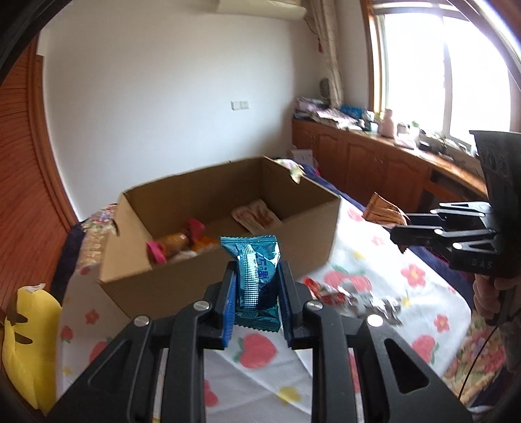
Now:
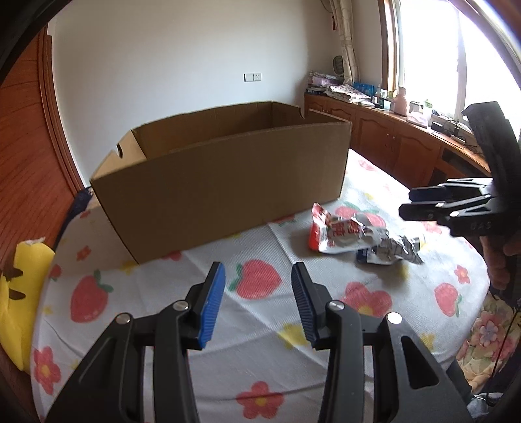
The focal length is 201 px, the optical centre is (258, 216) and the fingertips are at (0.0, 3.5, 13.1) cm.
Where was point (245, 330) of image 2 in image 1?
[249, 392]
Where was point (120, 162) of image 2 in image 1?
[119, 243]
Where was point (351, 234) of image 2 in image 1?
[338, 305]
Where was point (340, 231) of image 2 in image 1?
[328, 302]
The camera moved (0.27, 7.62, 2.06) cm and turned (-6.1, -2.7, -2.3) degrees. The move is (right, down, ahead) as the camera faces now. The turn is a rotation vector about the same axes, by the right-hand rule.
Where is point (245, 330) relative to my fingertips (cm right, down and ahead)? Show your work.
Match in image 1: (249, 392)
Lens distortion: too large to triangulate
Depth ≈ 15.4 cm
Right of the camera ≈ -1.1 cm
Down from the camera ≈ 9.9 cm
Offset = (right, down, depth) − fingertips = (-1.1, 9.9, 15.4) − (0.0, 3.5, 13.1) = (-1.1, 6.4, 2.3) cm
Between the fingers? no
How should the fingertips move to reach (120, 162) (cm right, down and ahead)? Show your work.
Match in image 1: (119, 243)
Lens distortion: too large to triangulate
Depth ≈ 21.6 cm
Right of the camera ≈ -18.5 cm
Down from the camera ≈ -7.2 cm
Offset = (right, down, depth) − fingertips = (-18.5, -7.2, 21.6) − (0.0, 3.5, 13.1) = (-18.5, -10.7, 8.5) cm
Between the fingers? no
